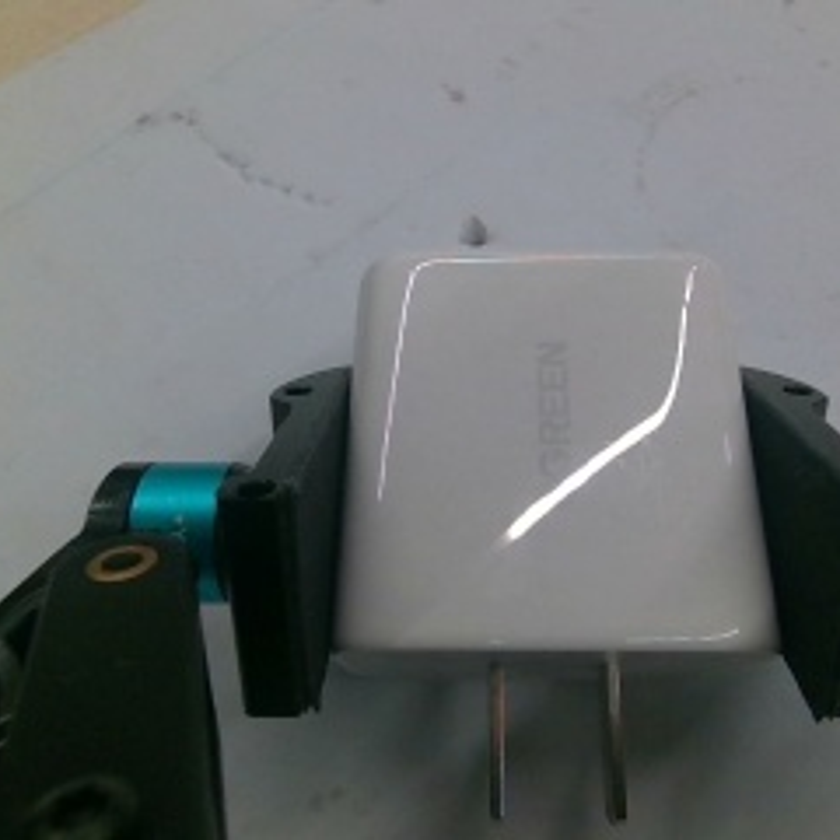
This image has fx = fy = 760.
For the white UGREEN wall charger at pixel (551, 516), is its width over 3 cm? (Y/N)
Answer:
Y.
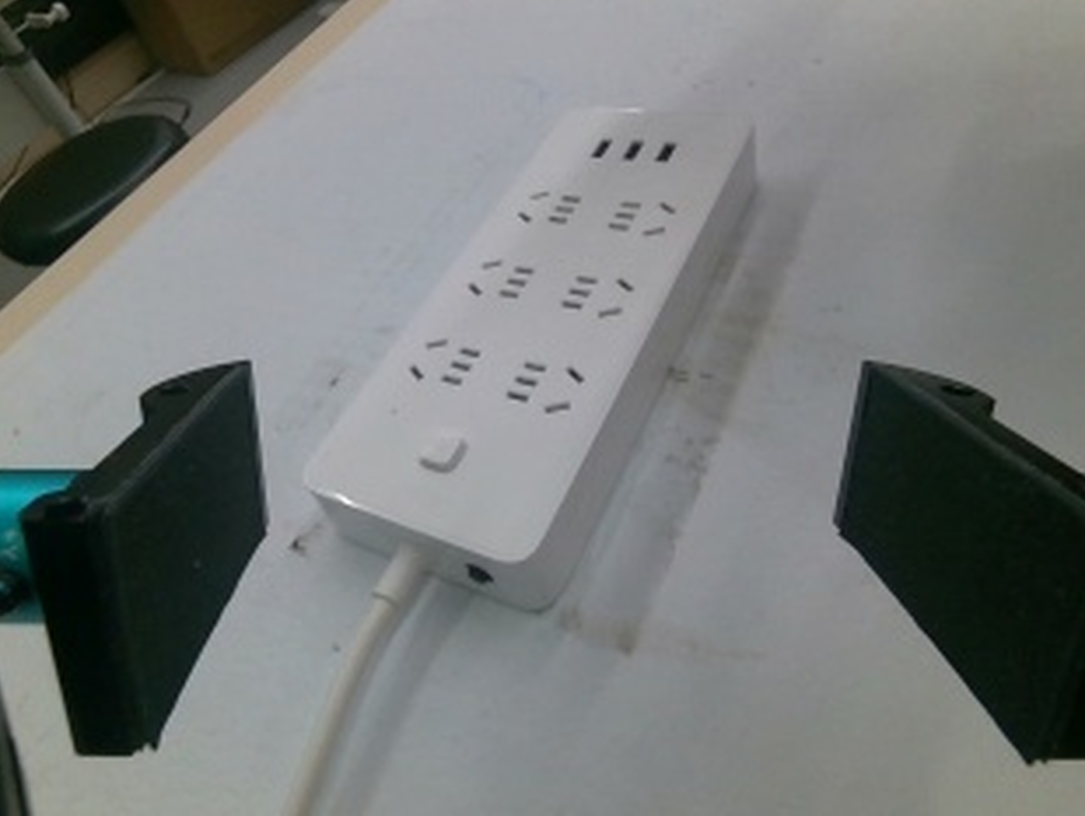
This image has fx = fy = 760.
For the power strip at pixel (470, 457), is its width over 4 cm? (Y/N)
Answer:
Y.
